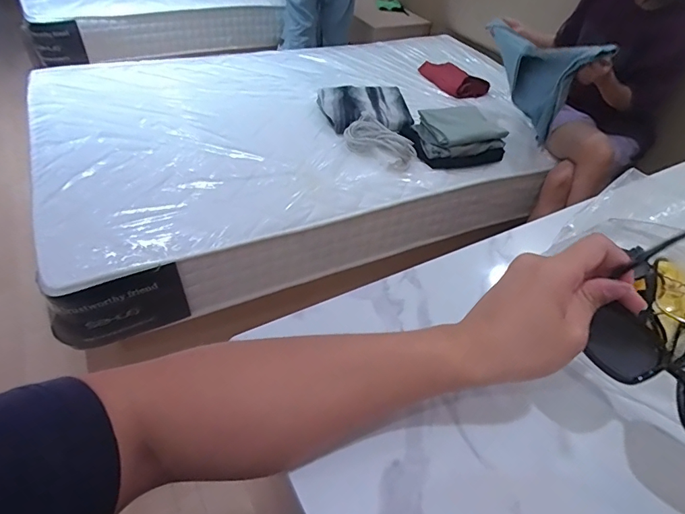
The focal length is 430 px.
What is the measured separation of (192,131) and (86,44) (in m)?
1.302

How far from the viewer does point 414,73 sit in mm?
1920

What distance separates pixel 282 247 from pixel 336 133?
1.645 feet

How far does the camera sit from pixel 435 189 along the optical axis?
1.355 metres

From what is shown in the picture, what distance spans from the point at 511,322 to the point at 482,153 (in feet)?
4.073

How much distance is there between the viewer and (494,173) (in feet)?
4.824

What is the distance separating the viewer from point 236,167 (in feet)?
4.232

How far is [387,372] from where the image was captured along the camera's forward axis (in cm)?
29.7

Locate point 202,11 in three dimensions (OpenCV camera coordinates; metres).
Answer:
(-0.759, -1.334, 2.310)

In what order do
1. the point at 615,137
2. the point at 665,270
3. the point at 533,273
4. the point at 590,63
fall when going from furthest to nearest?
the point at 615,137 > the point at 590,63 > the point at 665,270 > the point at 533,273

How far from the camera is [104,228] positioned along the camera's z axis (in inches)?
42.71

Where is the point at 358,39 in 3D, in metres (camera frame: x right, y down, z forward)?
(0.089, -1.215, 2.379)

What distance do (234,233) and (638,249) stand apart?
84.9cm

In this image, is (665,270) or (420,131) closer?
(665,270)

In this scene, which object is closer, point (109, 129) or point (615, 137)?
point (109, 129)

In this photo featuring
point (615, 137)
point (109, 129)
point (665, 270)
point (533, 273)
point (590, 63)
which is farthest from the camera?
point (615, 137)

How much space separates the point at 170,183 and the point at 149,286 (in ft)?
1.074

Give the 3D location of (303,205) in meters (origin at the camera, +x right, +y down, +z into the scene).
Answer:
(-0.109, -0.143, 1.178)

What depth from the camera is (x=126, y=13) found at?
2224 millimetres

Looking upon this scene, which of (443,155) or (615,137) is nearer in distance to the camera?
(443,155)

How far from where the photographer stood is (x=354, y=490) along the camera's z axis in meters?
0.297

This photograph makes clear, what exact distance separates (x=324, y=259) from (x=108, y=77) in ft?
3.396

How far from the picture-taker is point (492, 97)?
181.9 centimetres
